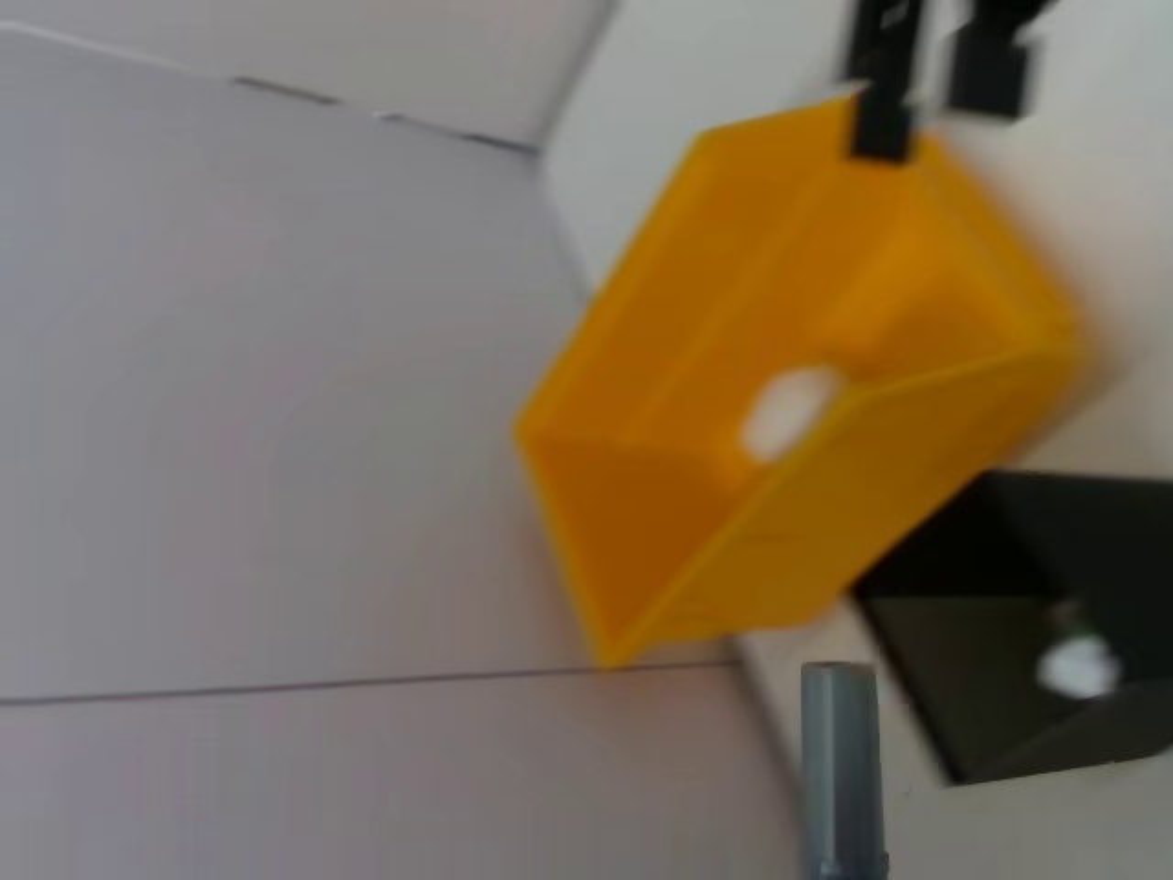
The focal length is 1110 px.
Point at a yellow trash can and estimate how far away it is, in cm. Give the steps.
Position in the image: (783, 255)
Endpoints: (555, 547), (980, 189)
Span in the image = √((980 − 555)² + (547 − 189)²) = 556 px
Physical span ≈ 23.5 cm
Distance from the camera = focal length × physical span ÷ span in the image = 1110 × 23.5 ÷ 556 = 46.9 cm
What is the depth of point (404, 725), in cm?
47.5
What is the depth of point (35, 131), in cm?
58.1
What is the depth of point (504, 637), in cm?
52.8
